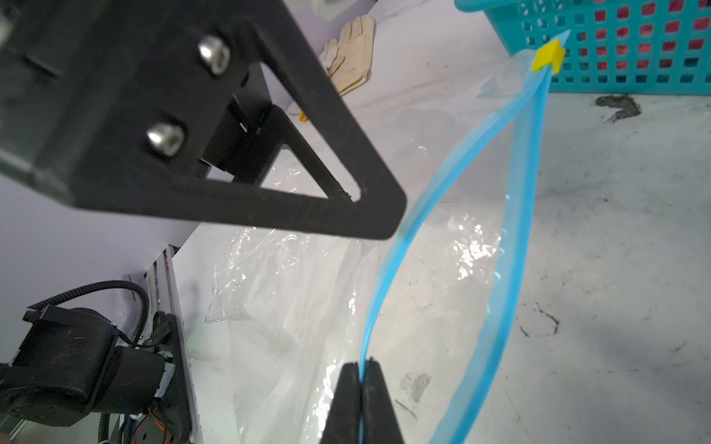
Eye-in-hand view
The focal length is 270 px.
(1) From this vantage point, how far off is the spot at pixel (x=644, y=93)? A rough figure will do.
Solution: 19 centimetres
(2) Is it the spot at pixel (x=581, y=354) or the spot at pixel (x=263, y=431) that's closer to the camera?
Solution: The spot at pixel (x=581, y=354)
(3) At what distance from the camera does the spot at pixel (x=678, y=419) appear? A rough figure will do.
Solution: 12 centimetres
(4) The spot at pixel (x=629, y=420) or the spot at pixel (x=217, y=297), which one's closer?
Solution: The spot at pixel (x=629, y=420)
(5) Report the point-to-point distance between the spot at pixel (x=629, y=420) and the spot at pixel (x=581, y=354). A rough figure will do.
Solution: 3 centimetres
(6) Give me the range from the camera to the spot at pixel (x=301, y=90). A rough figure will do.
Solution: 7 centimetres
